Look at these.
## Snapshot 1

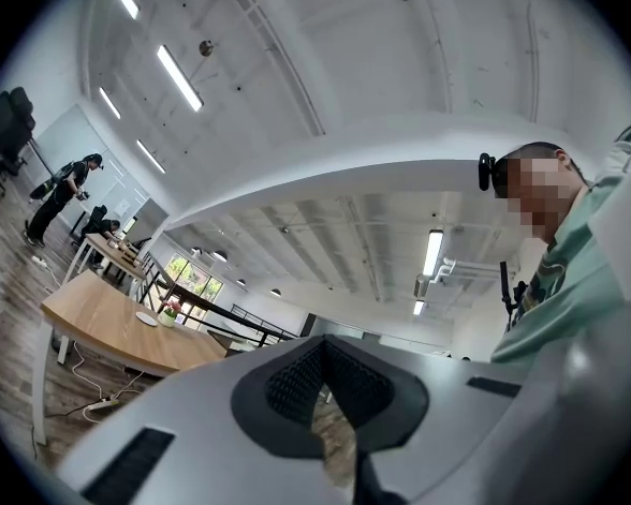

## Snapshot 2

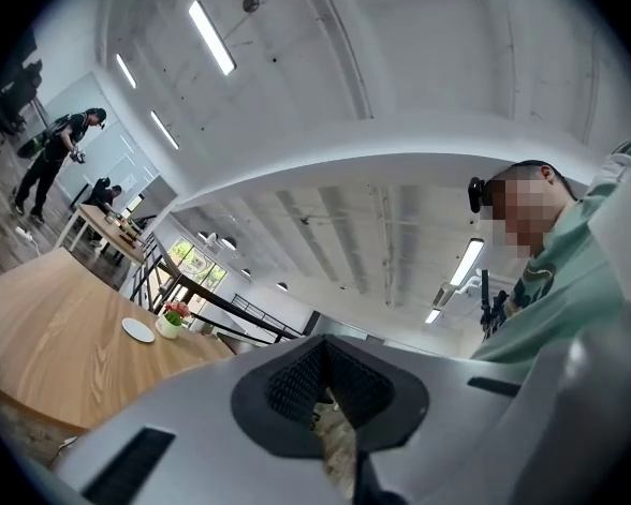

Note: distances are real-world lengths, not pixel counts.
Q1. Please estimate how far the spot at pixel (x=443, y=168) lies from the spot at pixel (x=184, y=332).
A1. 1.81 m.

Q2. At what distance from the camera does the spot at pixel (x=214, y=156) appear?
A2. 3.85 m.

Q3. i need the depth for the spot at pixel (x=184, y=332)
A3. 0.79 m.

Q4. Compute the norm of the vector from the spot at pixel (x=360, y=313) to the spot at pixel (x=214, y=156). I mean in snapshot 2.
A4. 7.36 m.

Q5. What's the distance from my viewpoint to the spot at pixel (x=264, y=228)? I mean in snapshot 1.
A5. 5.39 m.

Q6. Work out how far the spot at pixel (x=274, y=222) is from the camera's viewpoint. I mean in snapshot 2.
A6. 5.51 m.

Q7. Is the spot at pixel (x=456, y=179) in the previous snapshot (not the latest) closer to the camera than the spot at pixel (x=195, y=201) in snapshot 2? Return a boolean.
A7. True

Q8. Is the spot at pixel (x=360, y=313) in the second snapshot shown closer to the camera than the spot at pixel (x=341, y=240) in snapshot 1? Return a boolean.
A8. False

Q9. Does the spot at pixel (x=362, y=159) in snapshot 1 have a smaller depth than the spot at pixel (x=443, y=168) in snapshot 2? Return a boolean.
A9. False

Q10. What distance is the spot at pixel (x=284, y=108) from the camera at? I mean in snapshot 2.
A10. 2.11 m.

